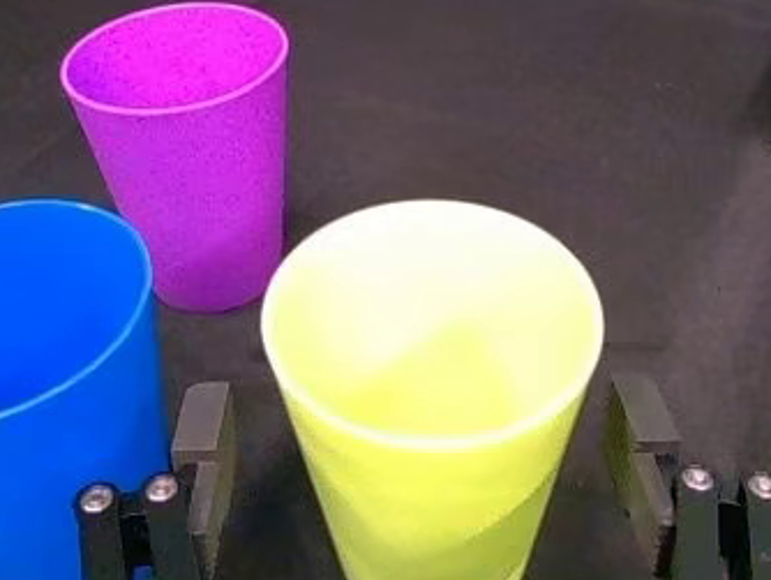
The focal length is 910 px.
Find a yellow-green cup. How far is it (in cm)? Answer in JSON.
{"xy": [432, 329], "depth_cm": 20.9}
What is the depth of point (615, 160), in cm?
34.5
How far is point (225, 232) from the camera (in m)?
0.27
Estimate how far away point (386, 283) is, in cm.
20.1
